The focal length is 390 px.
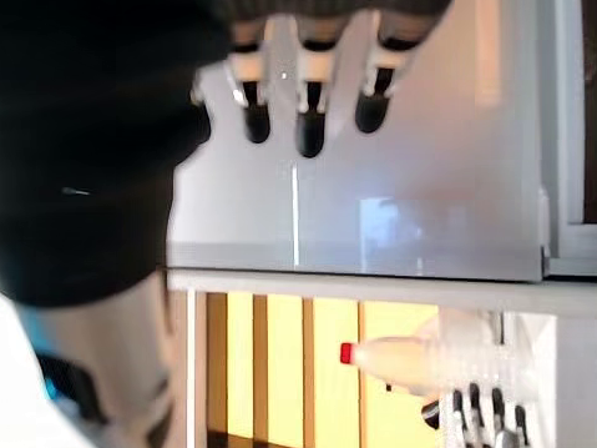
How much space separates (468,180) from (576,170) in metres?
0.09

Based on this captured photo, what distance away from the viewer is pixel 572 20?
1.338 feet

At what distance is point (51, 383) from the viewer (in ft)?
0.25

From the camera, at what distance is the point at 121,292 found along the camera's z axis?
2.75 inches

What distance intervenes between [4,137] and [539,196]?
0.45 meters

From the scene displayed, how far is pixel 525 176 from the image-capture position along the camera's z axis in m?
0.41

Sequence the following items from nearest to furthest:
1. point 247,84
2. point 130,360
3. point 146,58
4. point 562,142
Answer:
point 146,58
point 130,360
point 247,84
point 562,142

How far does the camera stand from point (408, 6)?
92 mm

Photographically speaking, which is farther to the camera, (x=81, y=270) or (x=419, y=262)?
(x=419, y=262)

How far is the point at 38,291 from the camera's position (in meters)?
0.07

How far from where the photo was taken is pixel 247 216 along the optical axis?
0.51 meters

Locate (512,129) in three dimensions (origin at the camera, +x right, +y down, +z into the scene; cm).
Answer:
(20.9, -9.3, 41.6)

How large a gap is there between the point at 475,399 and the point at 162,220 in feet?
1.54

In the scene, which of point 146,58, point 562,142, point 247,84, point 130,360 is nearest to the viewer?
point 146,58

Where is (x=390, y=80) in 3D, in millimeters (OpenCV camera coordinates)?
(34, -54, 155)

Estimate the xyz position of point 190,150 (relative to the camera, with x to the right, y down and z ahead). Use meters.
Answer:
(-0.019, -0.013, 0.069)

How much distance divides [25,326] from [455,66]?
0.46 metres

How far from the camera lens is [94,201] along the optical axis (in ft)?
0.20

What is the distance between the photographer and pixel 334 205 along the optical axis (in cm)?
46.6

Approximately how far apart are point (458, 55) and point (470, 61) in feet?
0.05

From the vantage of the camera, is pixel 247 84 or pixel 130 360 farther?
pixel 247 84
